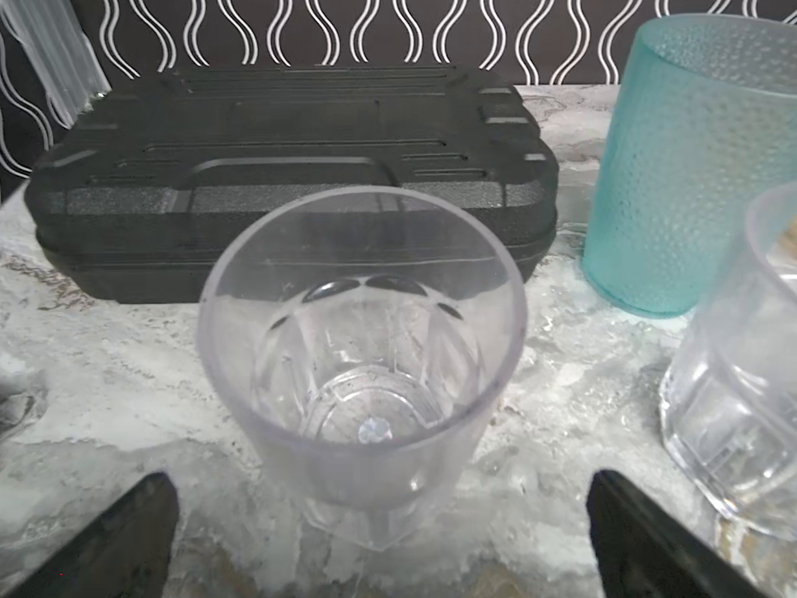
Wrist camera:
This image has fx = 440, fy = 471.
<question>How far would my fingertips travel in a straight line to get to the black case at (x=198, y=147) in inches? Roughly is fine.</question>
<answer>~7 in</answer>
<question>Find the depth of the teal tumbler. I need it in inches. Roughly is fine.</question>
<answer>~5 in</answer>
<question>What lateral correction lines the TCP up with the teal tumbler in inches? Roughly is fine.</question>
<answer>right 5 in</answer>
